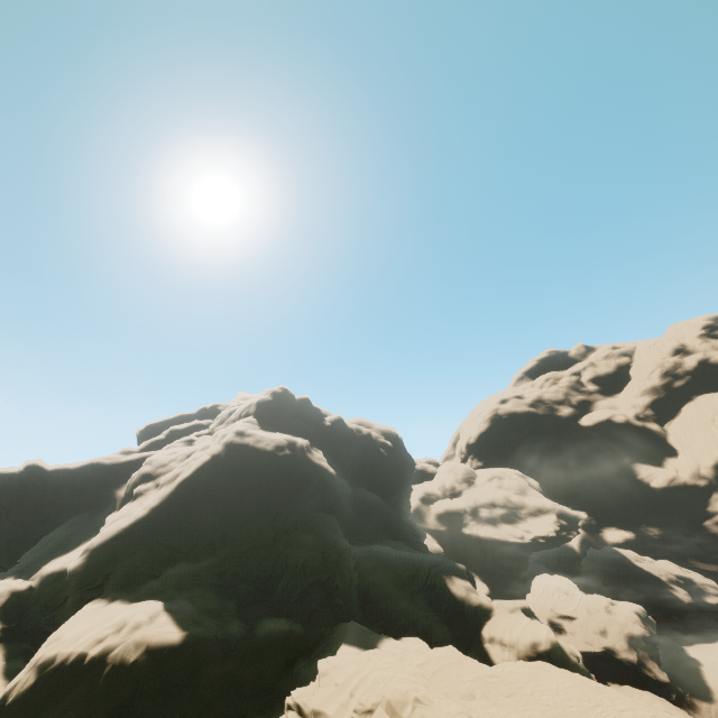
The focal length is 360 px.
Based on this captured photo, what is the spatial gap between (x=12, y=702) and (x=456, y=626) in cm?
3360

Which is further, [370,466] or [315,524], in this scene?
[370,466]

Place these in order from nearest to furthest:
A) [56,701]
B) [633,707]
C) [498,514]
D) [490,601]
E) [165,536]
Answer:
[56,701], [633,707], [165,536], [490,601], [498,514]

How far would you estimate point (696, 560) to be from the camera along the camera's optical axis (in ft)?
250

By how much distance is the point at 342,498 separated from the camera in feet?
148

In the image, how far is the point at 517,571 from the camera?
71375 mm

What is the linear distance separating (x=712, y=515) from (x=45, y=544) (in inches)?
4707

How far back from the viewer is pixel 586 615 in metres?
46.4

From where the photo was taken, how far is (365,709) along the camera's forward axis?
54.6ft

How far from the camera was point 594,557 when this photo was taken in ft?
231

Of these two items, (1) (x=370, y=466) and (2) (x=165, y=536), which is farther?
(1) (x=370, y=466)

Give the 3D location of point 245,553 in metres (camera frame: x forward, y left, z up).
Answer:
(33.25, 10.55, -18.03)

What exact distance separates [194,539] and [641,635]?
173 feet

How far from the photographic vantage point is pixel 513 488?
78000 mm

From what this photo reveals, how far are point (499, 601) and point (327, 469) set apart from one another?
22628mm

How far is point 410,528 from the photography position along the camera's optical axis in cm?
5409

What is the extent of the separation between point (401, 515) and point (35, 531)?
156 feet

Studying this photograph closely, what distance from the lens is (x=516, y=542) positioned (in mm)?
66688

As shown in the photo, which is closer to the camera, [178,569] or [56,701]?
[56,701]

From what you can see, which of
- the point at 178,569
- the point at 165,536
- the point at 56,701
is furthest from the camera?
the point at 165,536

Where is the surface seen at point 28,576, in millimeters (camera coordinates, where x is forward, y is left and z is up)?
(30625, 28185, -18519)

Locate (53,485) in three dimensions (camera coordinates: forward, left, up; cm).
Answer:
(4338, 3694, -1525)

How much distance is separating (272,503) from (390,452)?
3024cm
